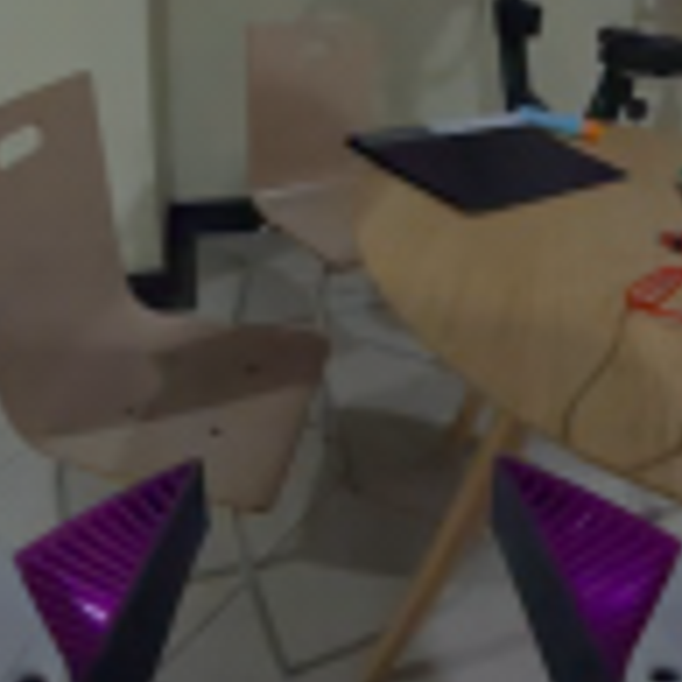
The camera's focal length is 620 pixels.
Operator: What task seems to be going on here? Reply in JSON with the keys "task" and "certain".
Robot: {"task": "unclear; the gripper is open and holding nothing", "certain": false}
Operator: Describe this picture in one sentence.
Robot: An open gripper with purple ribbed fingers is in front of two wooden chairs and a rounded wooden table with a flat black item and a few other things on it, in a room with a tiled floor.
Operator: Say which is nearer to the lens: the spot at (460, 657) or the spot at (467, 242).
Robot: The spot at (467, 242).
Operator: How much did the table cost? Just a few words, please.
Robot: Can't tell from the photo.
Operator: Depth to the spot at (277, 45), please.
Robot: ~4.3 ft.
Operator: camera distance: the round wooden table at pixel (551, 312) less than the wooden chair at pixel (73, 284)? Write 1 for yes and 0 for no.
Robot: 1
Operator: distance camera the spot at (326, 66)
Robot: ~4.6 ft.
